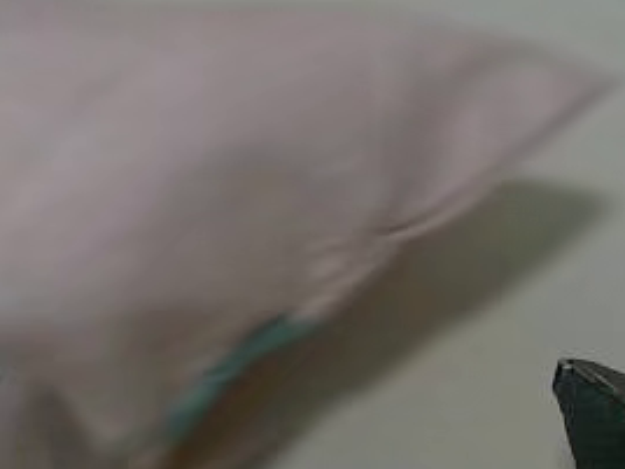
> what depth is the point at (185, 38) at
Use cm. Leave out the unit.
14.5
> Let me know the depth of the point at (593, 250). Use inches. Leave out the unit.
7.1
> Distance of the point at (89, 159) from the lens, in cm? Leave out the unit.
13.6
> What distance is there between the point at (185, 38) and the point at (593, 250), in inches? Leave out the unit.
3.4
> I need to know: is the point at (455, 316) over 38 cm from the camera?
nope
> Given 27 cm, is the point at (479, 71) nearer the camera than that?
yep
